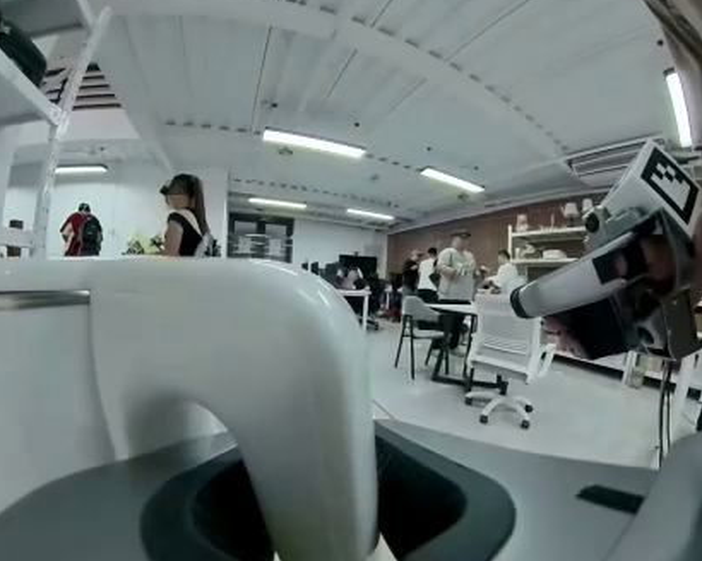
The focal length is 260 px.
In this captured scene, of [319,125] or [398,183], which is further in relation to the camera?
[398,183]

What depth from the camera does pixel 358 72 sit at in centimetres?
213.1

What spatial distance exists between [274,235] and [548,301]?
4.890m

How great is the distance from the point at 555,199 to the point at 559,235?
3.006 ft

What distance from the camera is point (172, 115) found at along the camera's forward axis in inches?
98.74

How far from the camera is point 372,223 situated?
5.275 meters

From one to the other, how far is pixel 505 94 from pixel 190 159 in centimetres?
456.9

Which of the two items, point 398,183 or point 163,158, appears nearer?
point 163,158

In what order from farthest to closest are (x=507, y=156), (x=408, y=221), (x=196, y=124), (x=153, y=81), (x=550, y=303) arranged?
(x=408, y=221) → (x=507, y=156) → (x=196, y=124) → (x=153, y=81) → (x=550, y=303)

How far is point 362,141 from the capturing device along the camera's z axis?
3449 mm

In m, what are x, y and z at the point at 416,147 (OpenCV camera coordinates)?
(0.979, -1.921, 3.519)

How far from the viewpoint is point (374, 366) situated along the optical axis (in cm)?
296.2

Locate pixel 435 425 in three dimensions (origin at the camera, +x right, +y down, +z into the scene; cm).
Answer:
(65.0, 107.0, 174.7)

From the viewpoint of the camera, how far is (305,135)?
2.609 m

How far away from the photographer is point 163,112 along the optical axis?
2409mm

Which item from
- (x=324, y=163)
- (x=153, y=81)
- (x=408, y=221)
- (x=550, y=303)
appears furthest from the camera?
(x=408, y=221)

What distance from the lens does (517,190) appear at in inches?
170.29

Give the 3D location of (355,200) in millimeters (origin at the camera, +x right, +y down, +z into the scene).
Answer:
(103, -1651, 5247)

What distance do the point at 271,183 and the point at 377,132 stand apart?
2365 millimetres

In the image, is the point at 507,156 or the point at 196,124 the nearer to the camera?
the point at 196,124

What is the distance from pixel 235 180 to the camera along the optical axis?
14.229 feet

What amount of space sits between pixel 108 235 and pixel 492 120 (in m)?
5.887

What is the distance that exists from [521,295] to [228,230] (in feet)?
16.341
